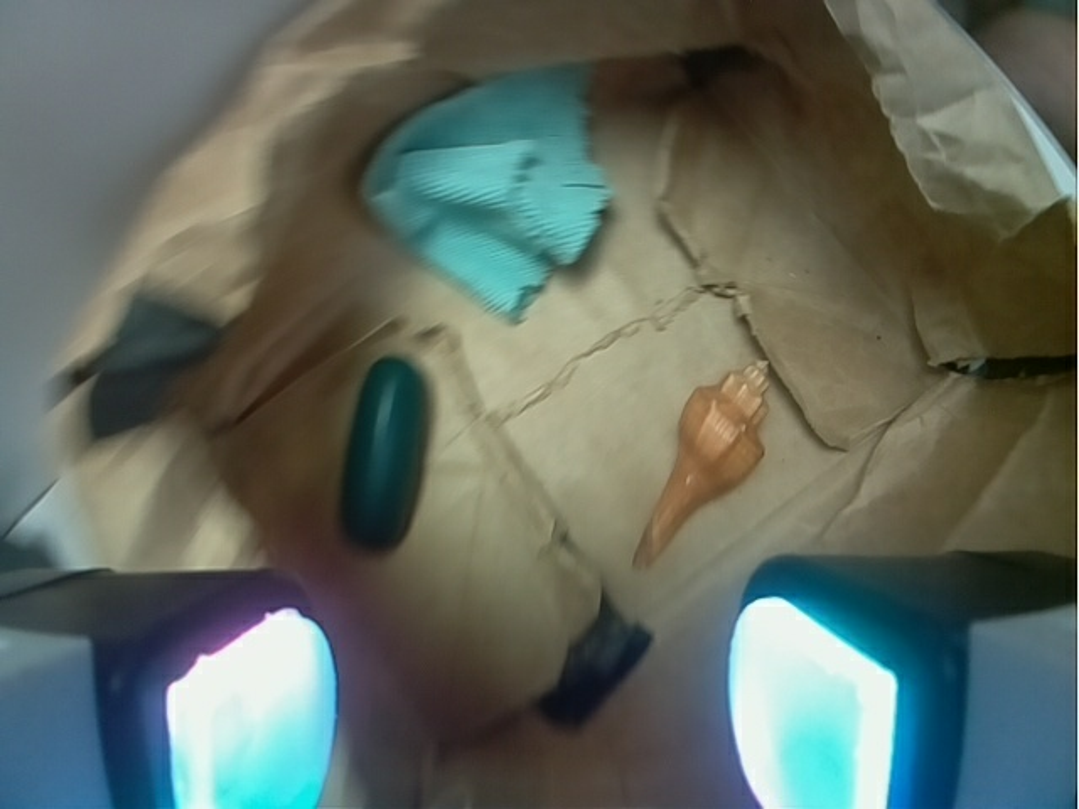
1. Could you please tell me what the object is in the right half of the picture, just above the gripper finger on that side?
An orange-tan spiral seashell
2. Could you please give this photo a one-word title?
Assortment
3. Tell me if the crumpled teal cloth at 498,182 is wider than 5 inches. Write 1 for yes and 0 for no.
0
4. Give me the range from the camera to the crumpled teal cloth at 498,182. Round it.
About 7 inches
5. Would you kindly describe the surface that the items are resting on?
The items are resting on creased brown paper, which looks like the inside of a paper bag.
